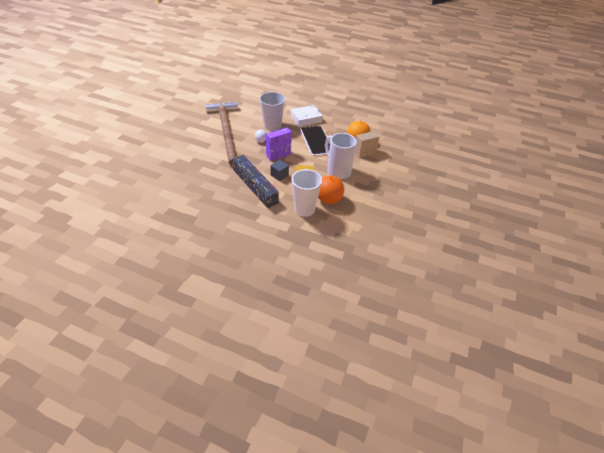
What's the distance from my viewpoint to the mug @ (341,155), in inches? Roughly is fine. Just the number. Answer: 46
The cup @ (306,195) or the phone @ (315,140), which one's closer? Answer: cup
From this vantage point, how far off is the box @ (256,181), in inches? Roughly is fine. Just the number. Answer: 45
